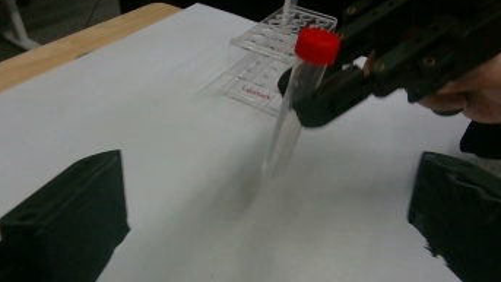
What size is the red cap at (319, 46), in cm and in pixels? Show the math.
Real span: about 1.9 cm
Opposite edges: (298, 39), (336, 52)
Span in pixels = sqrt((336 - 298)^2 + (52 - 39)^2) = 40 px
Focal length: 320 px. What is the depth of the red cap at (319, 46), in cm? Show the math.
Depth = focal length * real span / span in pixels = 320 * 1.9 / 40 = 15.2 cm
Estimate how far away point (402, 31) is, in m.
0.193
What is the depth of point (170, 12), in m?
0.612
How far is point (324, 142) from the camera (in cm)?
35.4
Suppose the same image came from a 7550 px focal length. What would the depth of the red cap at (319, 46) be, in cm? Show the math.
Depth = focal length * real span / span in pixels = 7550 * 1.9 / 40 = 358.6 cm
